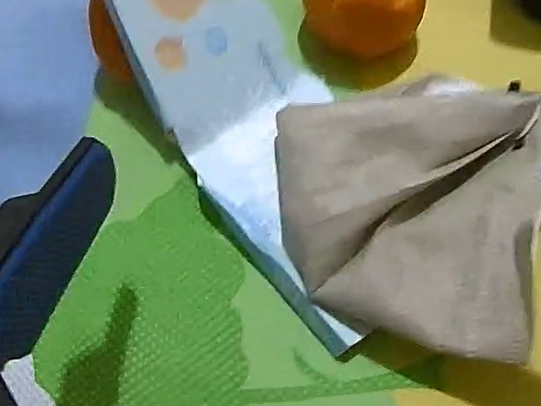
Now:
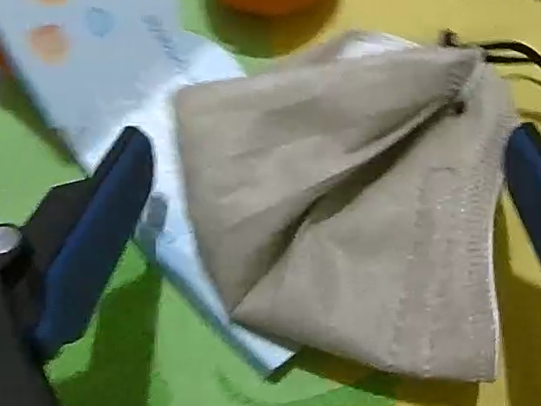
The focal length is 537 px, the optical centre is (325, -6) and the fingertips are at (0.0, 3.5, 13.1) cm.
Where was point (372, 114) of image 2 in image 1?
[450, 141]
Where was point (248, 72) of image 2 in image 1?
[339, 99]
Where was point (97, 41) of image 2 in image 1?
[213, 59]
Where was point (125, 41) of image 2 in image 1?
[236, 62]
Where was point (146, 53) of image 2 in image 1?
[253, 74]
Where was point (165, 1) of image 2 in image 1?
[273, 31]
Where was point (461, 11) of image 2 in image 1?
[516, 68]
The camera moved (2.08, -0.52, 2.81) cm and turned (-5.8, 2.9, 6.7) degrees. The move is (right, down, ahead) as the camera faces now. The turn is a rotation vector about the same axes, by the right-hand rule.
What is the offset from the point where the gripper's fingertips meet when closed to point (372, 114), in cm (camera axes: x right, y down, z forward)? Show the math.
In image 1: (450, 141)
Lens distortion: too large to triangulate
Estimated depth ≈ 11.7 cm
Right of the camera = (x - centre x) * depth / focal length = (372 - 325) * 11.7 / 537 = 1.0 cm
Down from the camera = (y - centre y) * depth / focal length = (114 - (-6)) * 11.7 / 537 = 2.6 cm
Offset = (right, down, depth) - fingertips = (1.0, 2.6, 11.7) - (0.0, 3.5, 13.1) = (1.0, -0.9, -1.4) cm
Would the fingertips close on that exact spot? maybe
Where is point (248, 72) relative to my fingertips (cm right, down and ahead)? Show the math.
In image 1: (339, 99)
Lens distortion: small
With the camera's turn undone = (339, 99) rotated by (5.8, -2.9, -6.7) degrees = (321, 43)
Parallax in x = 321 - 248 = 73 px
Pixels from centre = 321 - 325 = -4 px
Depth = (focal length * move right - pixels from centre * move ahead) / parallax = (537 * 2.08 - (-4) * 2.81) / 73 = (1116.96 - (-11.24)) / 73 = 1128.2 / 73 = 15.5 cm
Right of the camera = (x - centre x) * depth / focal length = (248 - 325) * 15.5 / 537 = -2.2 cm
Down from the camera = (y - centre y) * depth / focal length = (72 - (-6)) * 15.5 / 537 = 2.3 cm
Offset = (right, down, depth) - fingertips = (-2.2, 2.3, 15.5) - (0.0, 3.5, 13.1) = (-2.2, -1.2, 2.4) cm
Would the fingertips close on that exact spot? no
